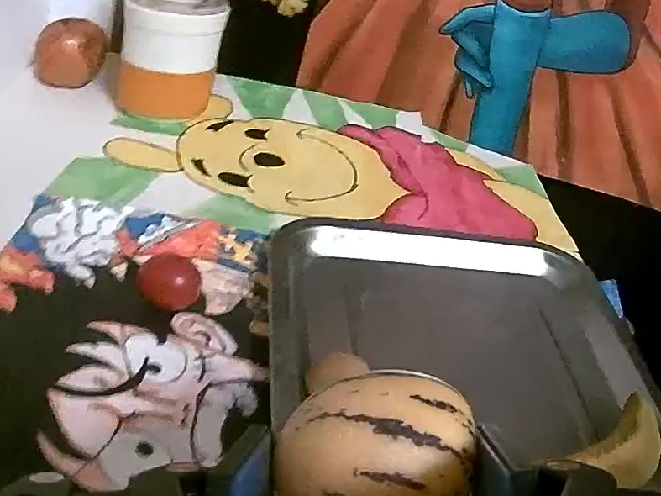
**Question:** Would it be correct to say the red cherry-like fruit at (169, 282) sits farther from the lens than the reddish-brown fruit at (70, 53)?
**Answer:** No

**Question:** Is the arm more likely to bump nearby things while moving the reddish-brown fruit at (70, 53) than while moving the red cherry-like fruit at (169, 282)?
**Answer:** Yes

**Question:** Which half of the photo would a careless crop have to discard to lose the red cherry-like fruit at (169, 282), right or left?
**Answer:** Left

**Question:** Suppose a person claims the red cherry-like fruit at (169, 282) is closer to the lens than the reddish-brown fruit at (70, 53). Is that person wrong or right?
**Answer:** Right

